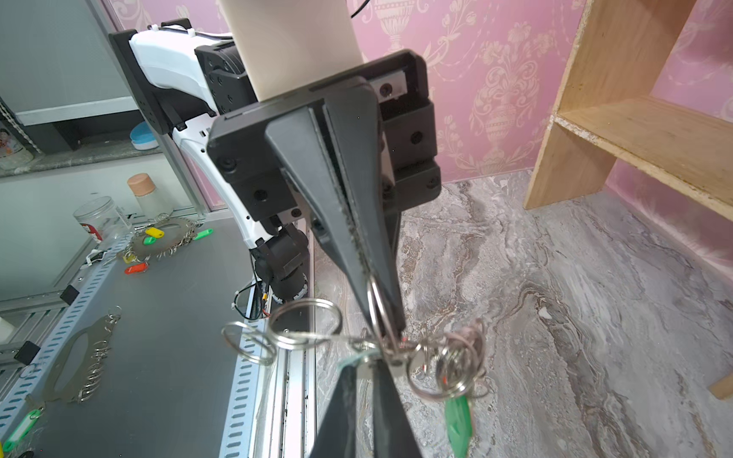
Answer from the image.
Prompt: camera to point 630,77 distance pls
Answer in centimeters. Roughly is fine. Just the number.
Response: 51

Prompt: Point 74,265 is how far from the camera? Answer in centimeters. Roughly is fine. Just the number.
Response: 67

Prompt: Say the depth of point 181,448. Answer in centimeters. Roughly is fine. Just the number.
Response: 40

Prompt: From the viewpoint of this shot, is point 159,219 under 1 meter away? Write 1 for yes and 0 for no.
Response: 1

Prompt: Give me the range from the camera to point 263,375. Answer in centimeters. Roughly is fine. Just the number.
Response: 46

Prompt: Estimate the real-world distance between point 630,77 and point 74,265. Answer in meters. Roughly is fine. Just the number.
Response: 1.23

